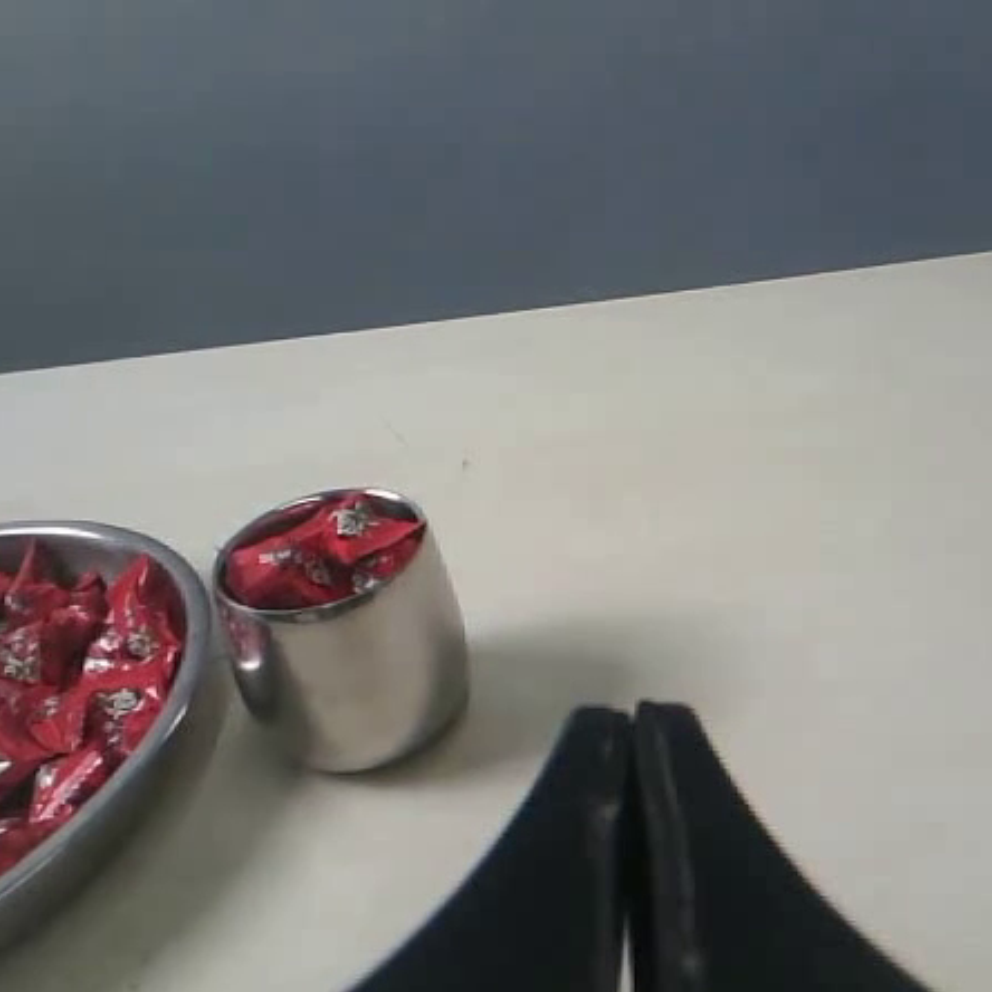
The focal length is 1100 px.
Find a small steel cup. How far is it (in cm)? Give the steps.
Location: (356, 680)
Edges: (232, 668), (452, 594)
Apparent span = √((452 − 232)² + (668 − 594)²) = 232 px
Physical span ≈ 7.0 cm
Distance from the camera = focal length × physical span / apparent span = 1100 × 7.0 / 232 = 33.2 cm
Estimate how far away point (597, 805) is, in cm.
9.2
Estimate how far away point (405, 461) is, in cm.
53.2
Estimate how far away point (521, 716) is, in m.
0.382
